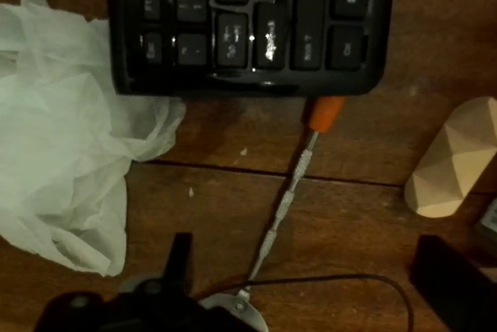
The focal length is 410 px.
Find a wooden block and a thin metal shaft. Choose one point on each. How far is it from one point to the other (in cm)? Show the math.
Wooden block: pixel (456, 157), depth ≈ 23.7 cm
Thin metal shaft: pixel (281, 214), depth ≈ 25.7 cm
Difference across the image ≈ 10.4 cm
Depth difference = 25.7 - 23.7 = 2.0 cm
Total distance = sqrt(difference across the image^2 + depth difference^2) = sqrt(10.4^2 + 2.0^2) = 10.6 cm
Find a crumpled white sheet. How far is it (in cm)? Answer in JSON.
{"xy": [42, 140], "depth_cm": 21.6}
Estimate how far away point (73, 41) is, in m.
0.211
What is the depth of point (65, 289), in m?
0.264
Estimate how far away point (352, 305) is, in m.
0.289
